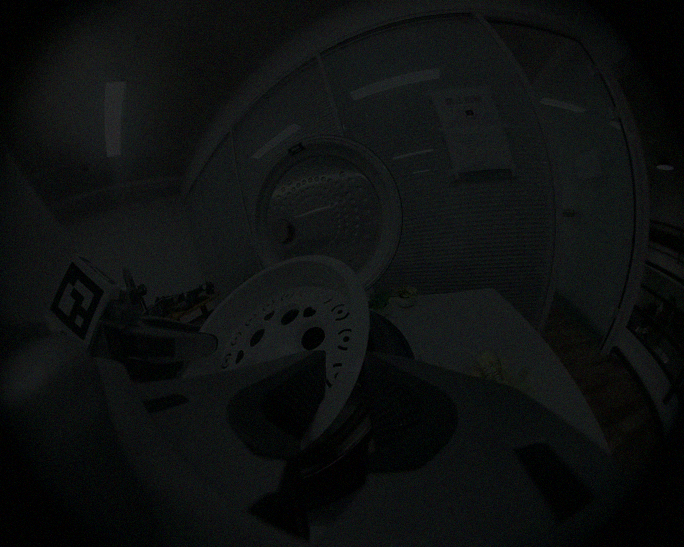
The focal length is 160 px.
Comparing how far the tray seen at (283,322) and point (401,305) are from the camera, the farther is point (401,305).
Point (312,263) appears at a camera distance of 18 centimeters.
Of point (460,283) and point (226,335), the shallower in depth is point (226,335).
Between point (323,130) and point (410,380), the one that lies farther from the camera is point (323,130).
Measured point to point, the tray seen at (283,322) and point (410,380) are 15 centimeters apart.
